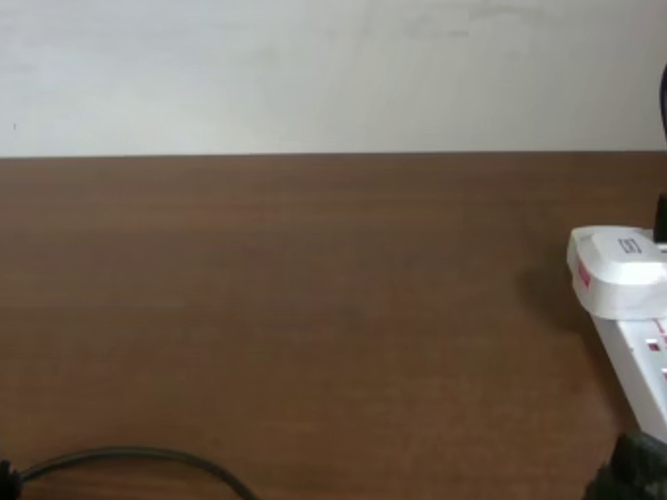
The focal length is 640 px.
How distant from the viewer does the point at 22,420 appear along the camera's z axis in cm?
33.1

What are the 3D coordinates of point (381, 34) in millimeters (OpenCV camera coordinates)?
(42, -193, 563)

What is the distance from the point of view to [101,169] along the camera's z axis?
23.99 inches

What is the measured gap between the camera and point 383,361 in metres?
0.368

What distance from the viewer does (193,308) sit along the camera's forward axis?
0.414m

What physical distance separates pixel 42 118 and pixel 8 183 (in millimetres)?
77

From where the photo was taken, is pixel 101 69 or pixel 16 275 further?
pixel 101 69

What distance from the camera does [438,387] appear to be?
349 mm

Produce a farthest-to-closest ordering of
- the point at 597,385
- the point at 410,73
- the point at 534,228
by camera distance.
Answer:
the point at 410,73 → the point at 534,228 → the point at 597,385

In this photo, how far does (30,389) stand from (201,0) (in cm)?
36.5

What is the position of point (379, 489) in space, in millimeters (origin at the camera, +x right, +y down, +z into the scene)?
(21, 108, 294)

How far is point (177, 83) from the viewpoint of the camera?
594 millimetres

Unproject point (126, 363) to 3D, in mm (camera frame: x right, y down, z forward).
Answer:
(-121, 66, 370)

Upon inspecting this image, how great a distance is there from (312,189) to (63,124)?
0.270 m

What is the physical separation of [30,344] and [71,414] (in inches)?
2.94

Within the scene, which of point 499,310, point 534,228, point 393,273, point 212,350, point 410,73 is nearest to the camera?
point 212,350

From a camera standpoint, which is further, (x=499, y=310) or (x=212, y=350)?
(x=499, y=310)

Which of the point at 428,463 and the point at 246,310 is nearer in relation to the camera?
the point at 428,463

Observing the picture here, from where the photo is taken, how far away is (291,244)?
1.574 ft

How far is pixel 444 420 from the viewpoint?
0.330 meters

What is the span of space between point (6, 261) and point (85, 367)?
154 millimetres

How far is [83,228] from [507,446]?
1.195ft

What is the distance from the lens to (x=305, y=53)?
0.574m
